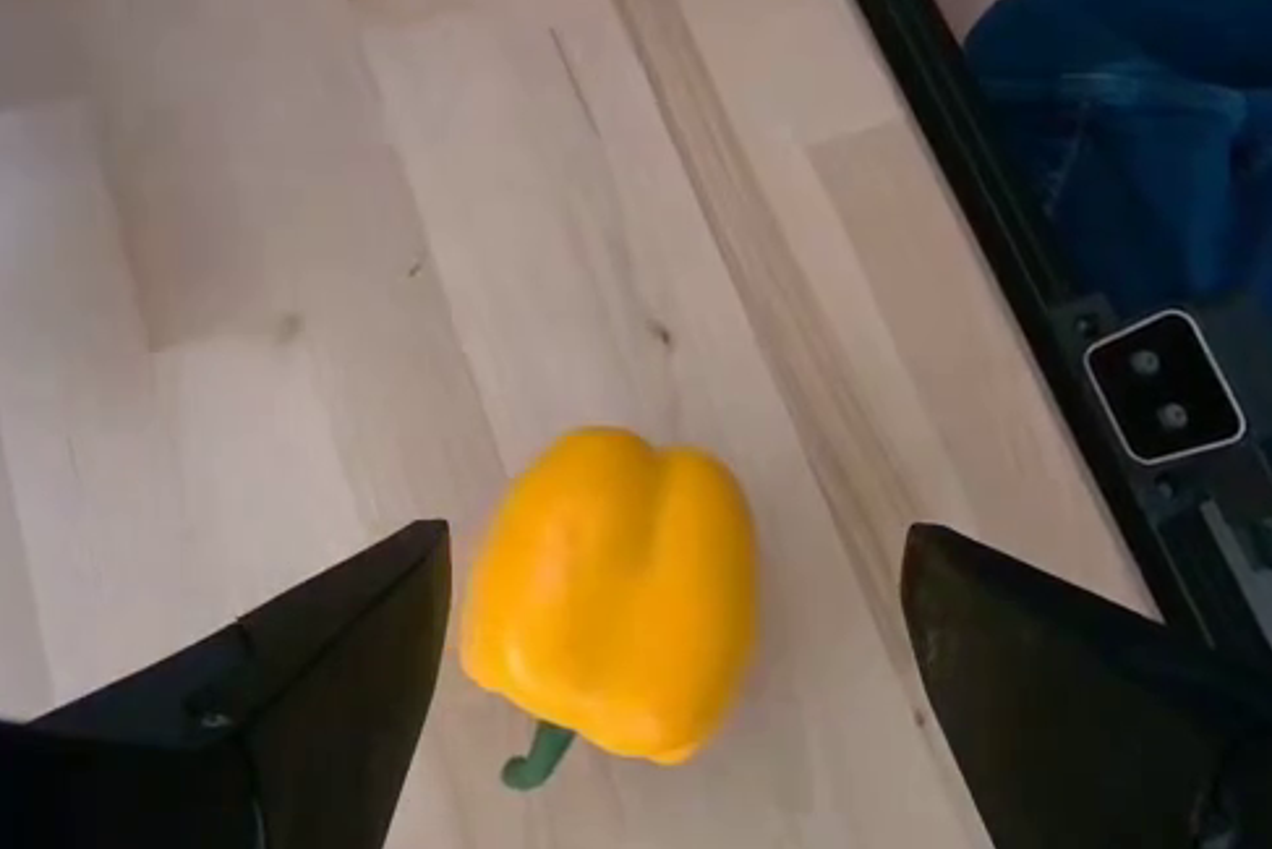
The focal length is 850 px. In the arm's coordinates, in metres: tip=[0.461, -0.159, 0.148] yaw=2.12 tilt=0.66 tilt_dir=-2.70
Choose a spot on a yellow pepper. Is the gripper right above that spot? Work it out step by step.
Yellow pepper: at (607, 638)
Going straight down, the gripper lands at: (622, 611)
Gap right in the picture: about -0.002 m
Gap up in the picture: about -0.006 m
Picture right, in the arm's axes = (cos(yaw), sin(yaw)) = (cos(2.12), sin(2.12)) = (-0.522, 0.853)
Picture up, in the arm's axes = (-sin(yaw), cos(yaw)) = (-0.853, -0.522)
Move = gap right * picture right + gap up * picture up = -0.002 * (-0.522, 0.853) + (-0.006) * (-0.853, -0.522) = (0.006, 0.001) m
Target = tip + move = (0.461, -0.159) + (0.006, 0.001) = (0.467, -0.158) m
Length of the move = sqrt(0.006^2 + 0.001^2) = 0.006 m
Lined up (within 0.02 m)? 0.006 < 0.02, so yes
